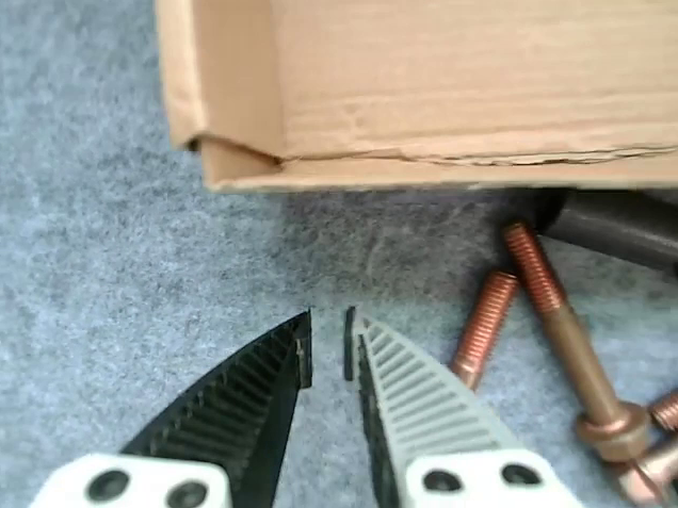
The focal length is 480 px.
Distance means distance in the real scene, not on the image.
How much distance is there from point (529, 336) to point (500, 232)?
3.1 centimetres

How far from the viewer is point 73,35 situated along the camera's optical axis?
12.4 cm

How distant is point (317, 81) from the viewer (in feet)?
0.41

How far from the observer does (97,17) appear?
12.3 cm

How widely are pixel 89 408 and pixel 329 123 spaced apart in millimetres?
111

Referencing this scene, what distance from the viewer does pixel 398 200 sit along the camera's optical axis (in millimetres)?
132

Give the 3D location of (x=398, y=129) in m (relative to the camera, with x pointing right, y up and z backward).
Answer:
(0.015, 0.033, -0.126)

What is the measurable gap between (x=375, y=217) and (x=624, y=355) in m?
0.08

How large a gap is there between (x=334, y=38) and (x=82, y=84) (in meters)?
0.07

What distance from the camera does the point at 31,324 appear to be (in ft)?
0.46

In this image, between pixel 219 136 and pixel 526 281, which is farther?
pixel 526 281

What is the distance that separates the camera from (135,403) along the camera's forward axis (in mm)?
145

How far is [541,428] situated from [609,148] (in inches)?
3.22

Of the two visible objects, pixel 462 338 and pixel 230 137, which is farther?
pixel 462 338

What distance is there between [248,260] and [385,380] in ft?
0.19

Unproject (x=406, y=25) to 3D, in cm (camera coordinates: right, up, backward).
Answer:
(1.7, 5.7, -12.0)

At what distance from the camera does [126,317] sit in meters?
0.14

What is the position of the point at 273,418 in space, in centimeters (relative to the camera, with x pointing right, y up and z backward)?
(-1.3, -3.2, -9.5)

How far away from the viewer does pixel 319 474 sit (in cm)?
14.9

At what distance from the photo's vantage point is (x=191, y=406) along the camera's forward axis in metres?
0.09
